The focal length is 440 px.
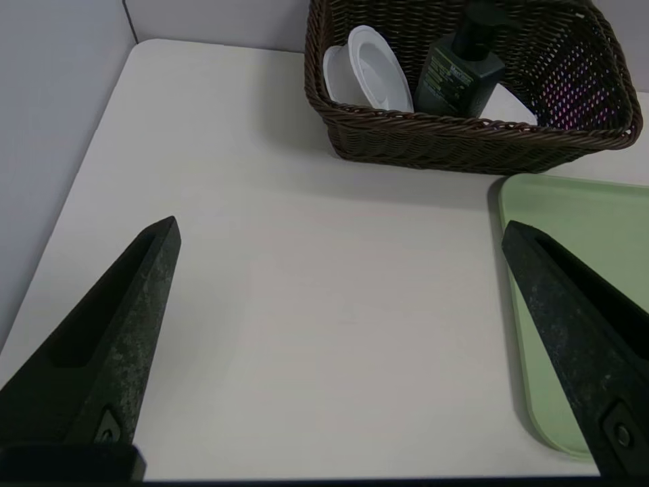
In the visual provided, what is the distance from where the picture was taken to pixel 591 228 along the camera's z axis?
0.445 meters

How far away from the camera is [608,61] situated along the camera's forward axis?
422 millimetres

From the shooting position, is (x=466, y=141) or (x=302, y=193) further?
(x=302, y=193)

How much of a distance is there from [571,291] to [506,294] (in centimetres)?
32.8

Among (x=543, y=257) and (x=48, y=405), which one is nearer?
(x=48, y=405)

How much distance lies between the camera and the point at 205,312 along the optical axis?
371mm

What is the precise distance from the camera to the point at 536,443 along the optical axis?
0.341 m

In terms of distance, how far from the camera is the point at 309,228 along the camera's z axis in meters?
0.421

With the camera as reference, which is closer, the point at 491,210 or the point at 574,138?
the point at 574,138

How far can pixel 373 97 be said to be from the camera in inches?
15.60

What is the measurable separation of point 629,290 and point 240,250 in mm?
365

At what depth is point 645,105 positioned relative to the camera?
1.789 feet

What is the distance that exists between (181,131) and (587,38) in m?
0.433

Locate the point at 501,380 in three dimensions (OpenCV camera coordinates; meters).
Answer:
(0.146, 0.113, 0.363)

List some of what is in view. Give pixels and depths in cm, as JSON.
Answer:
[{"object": "white box", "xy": [507, 105], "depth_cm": 47.8}]

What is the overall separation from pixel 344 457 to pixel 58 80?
1.337 ft

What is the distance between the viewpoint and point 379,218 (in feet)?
1.420

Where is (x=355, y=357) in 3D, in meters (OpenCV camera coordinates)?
(0.026, 0.094, 0.362)
